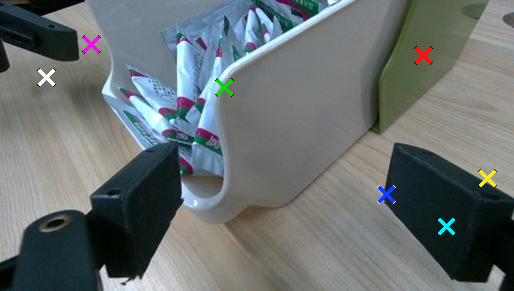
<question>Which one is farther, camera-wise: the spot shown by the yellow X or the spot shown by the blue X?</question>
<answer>the spot shown by the yellow X</answer>
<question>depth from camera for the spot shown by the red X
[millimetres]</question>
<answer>162 millimeters</answer>
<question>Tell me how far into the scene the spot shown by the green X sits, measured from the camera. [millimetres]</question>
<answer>72 millimeters</answer>
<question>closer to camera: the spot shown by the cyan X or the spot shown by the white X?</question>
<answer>the spot shown by the cyan X</answer>
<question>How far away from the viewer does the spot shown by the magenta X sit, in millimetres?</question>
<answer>348 millimeters</answer>
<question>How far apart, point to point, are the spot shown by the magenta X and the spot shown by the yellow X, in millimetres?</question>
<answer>438 millimeters</answer>
